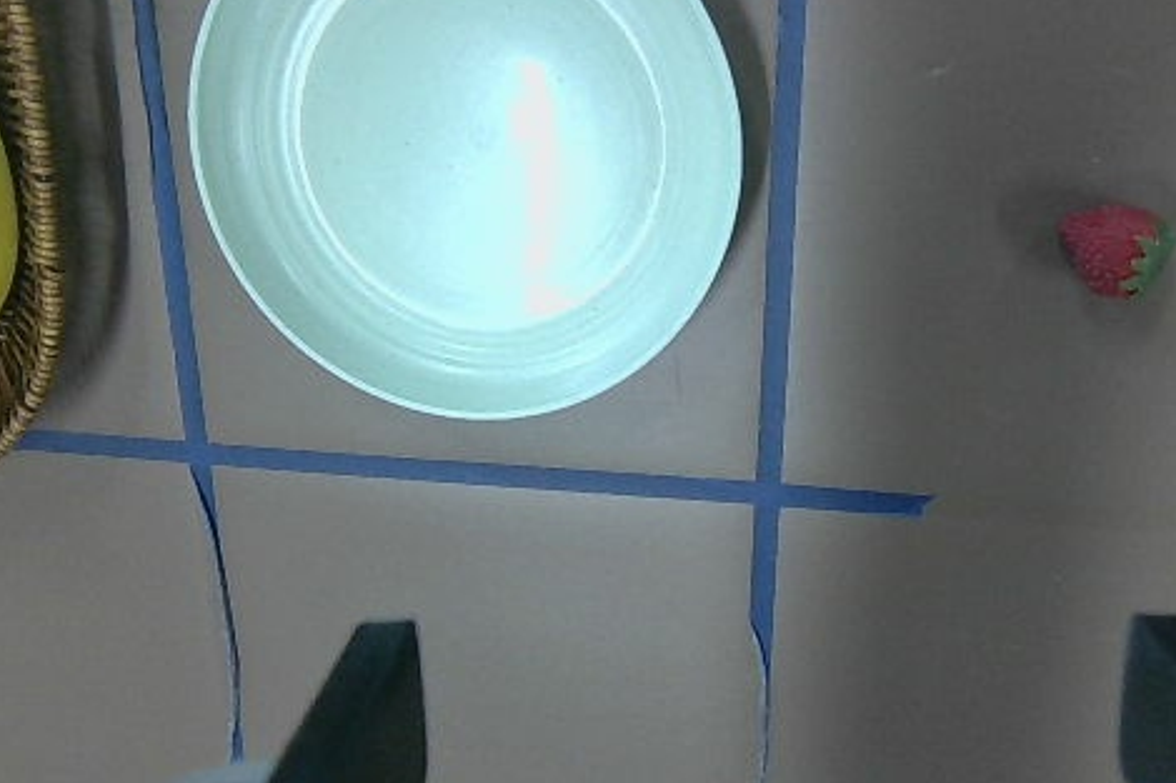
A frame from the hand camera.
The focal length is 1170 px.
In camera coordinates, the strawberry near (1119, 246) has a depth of 38.1 cm.
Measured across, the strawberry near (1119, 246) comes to 3.2 cm.
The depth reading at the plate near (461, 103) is 41.5 cm.
